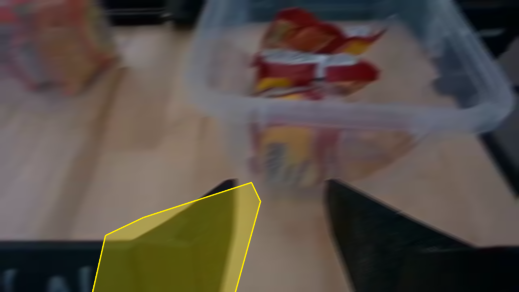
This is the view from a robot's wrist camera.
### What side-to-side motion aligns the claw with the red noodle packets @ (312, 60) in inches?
1.4 in right

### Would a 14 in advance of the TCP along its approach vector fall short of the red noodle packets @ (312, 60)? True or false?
false

